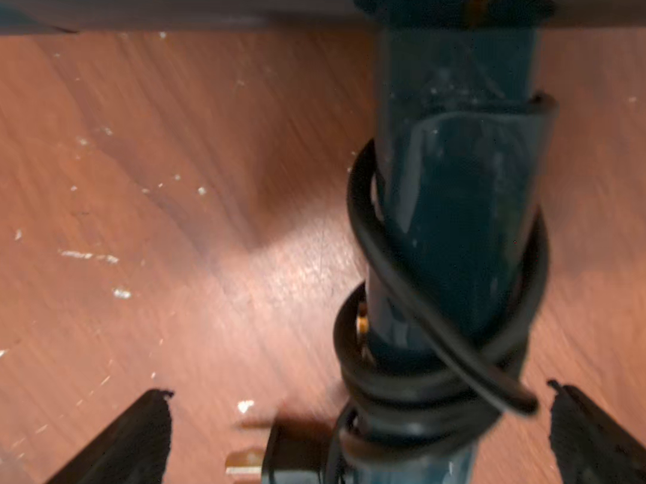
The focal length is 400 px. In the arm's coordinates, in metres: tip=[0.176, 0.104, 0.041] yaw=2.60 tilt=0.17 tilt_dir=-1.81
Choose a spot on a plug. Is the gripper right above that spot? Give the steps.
Plug: at (284, 469)
Spot straight below the gripper: (370, 326)
Error right in the picture ≈ -0.029 m
Error up in the picture ≈ -0.051 m
Picture right, in the arm's axes = (cos(yaw), sin(yaw)) = (cos(2.60), sin(2.60)) = (-0.857, 0.516)
Picture up, in the arm's axes = (-sin(yaw), cos(yaw)) = (-0.516, -0.857)
Move = error right × picture right + error up × picture up = -0.029 × (-0.857, 0.516) + (-0.051) × (-0.516, -0.857) = (0.051, 0.029) m
Goal = tip + move = (0.176, 0.104) + (0.051, 0.029) = (0.227, 0.133) m
Length of the move = √(0.051² + 0.029²) = 0.059 m
Lined up (within 0.02 m)? 0.059 ≥ 0.02, so no
